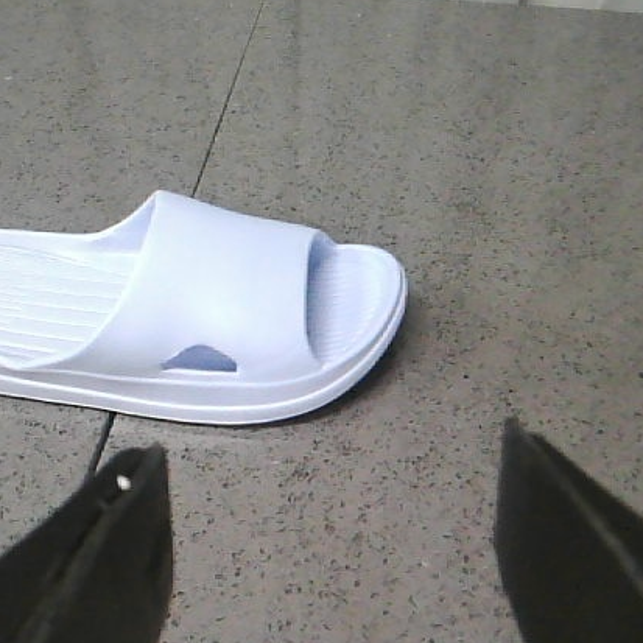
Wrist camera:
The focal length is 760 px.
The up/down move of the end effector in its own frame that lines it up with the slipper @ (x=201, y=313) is 0.05m down.
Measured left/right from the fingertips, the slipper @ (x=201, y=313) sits 0.05m to the left.
